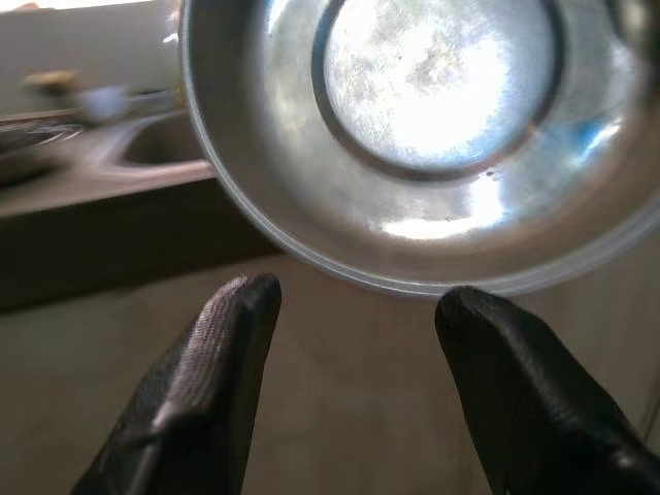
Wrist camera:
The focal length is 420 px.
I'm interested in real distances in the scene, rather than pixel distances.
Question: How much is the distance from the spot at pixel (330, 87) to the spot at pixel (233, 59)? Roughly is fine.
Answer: 39 mm

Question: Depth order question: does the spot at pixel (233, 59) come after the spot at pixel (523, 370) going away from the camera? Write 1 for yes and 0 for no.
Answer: 1

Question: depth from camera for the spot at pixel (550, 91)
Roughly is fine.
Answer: 153 mm

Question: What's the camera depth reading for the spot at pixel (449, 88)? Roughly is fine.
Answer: 159 mm

